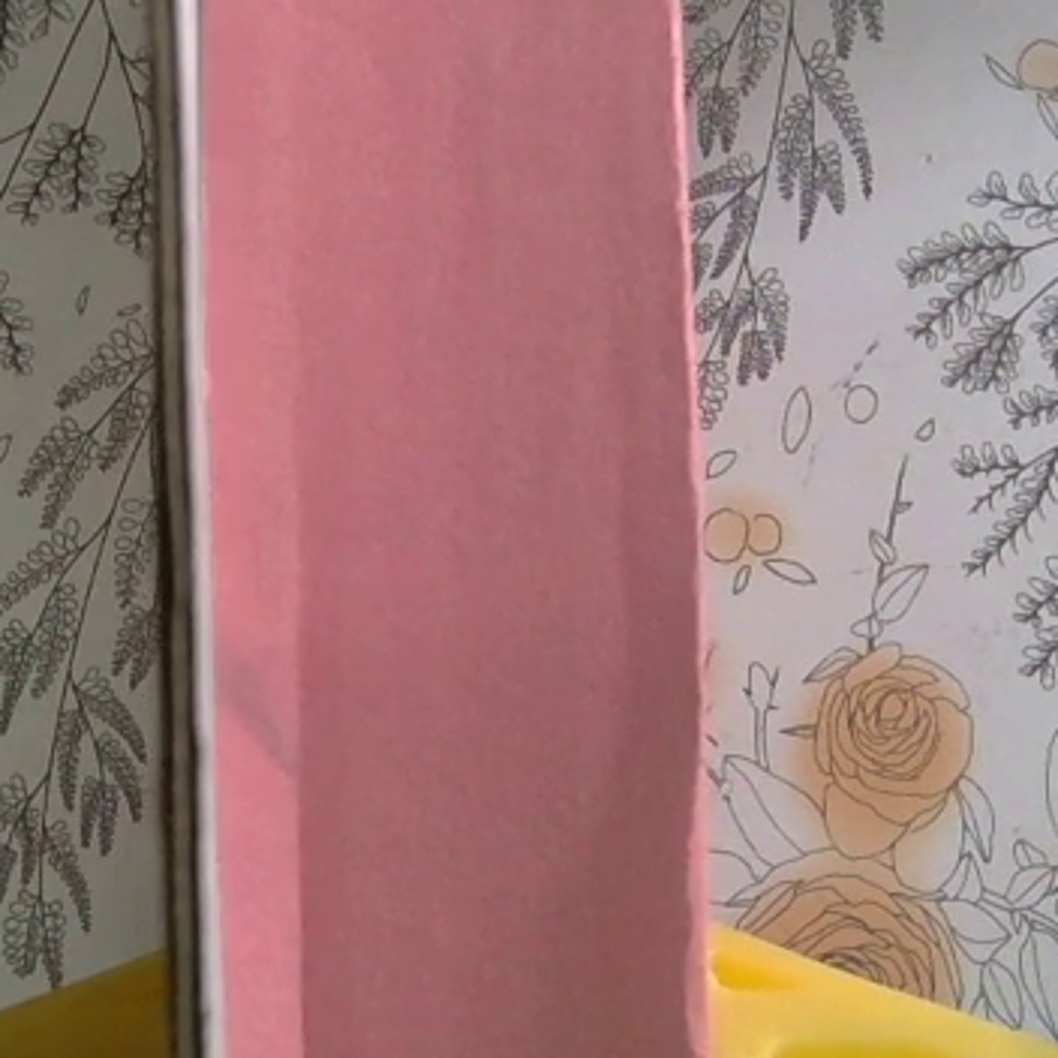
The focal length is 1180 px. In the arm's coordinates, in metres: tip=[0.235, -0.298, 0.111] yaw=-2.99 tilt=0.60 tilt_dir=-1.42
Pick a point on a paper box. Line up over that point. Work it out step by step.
Paper box: at (437, 491)
Going straight down, the gripper lands at: (462, 980)
Offset right in the image ≈ -0.001 m
Offset up in the image ≈ 0.033 m
Image right, in the arm's axes = (cos(yaw), sin(yaw)) = (cos(-2.99), sin(-2.99)) = (-0.989, -0.151)
Image up, in the arm's axes = (-sin(yaw), cos(yaw)) = (0.151, -0.989)
Move = offset right × image right + offset up × image up = -0.001 × (-0.989, -0.151) + 0.033 × (0.151, -0.989) = (0.006, -0.032) m
Target = tip + move = (0.235, -0.298) + (0.006, -0.032) = (0.241, -0.330) m
Distance to move = √(0.006² + (-0.032)²) = 0.033 m
Lined up before moving (within 0.02 m)? 0.033 ≥ 0.02, so no
